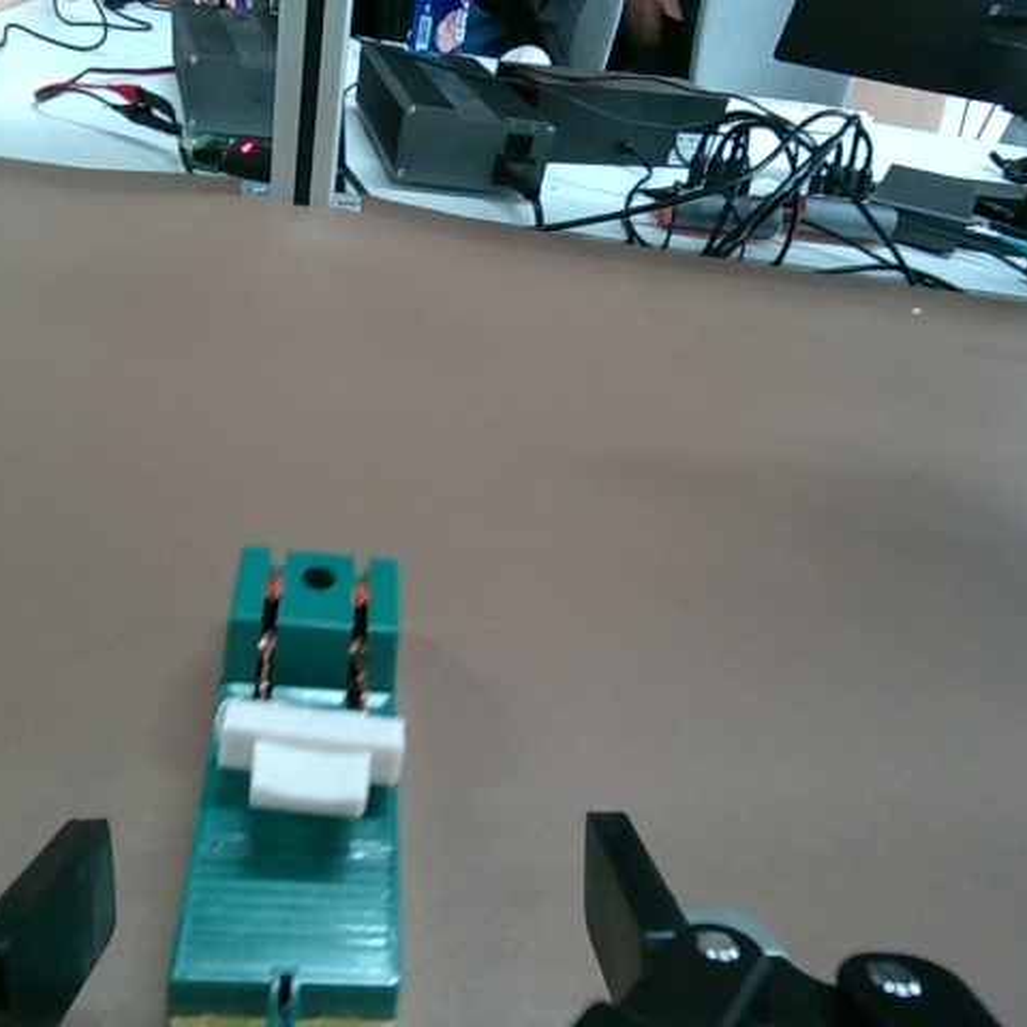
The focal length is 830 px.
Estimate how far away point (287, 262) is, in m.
0.46
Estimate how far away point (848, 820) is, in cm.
23.0
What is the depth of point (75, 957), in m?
0.13
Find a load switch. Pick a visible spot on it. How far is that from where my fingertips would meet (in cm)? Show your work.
Where the fingertips would meet: at (352, 836), depth: about 16.4 cm
Load switch: at (296, 803), depth: about 15.6 cm
Forward = object depth - fingertip depth = 15.6 - 16.4 = -0.8 cm
Right of the fingertips: about -1.0 cm
Down from the fingertips: about -0.9 cm
Total distance = sqrt(forward^2 + right^2 + down^2) = sqrt((-0.8)^2 + (-1.0)^2 + (-0.9)^2) = 1.6 cm
